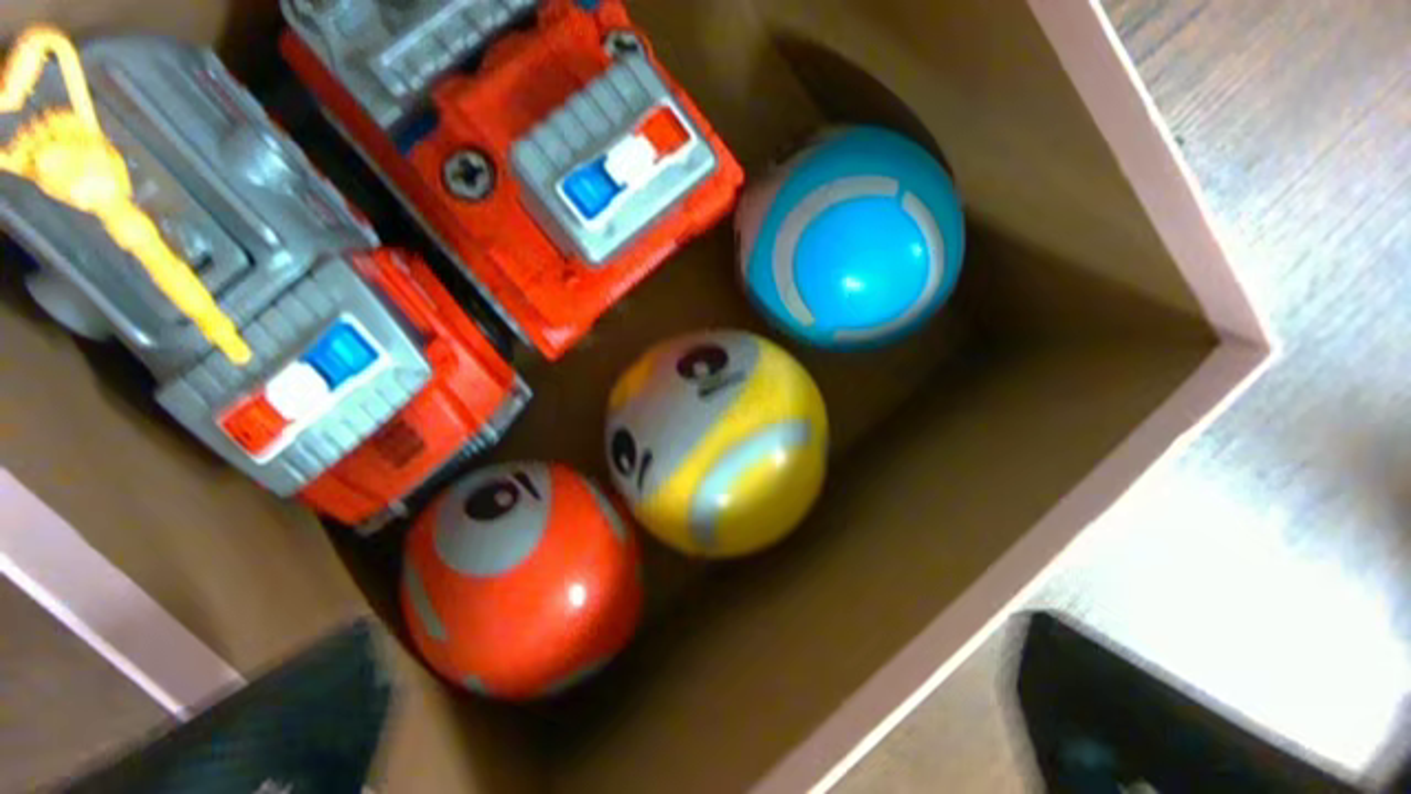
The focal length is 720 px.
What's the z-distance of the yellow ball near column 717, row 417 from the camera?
166 mm

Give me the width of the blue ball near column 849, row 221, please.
56 mm

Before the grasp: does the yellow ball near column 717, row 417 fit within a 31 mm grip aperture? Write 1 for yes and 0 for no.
0

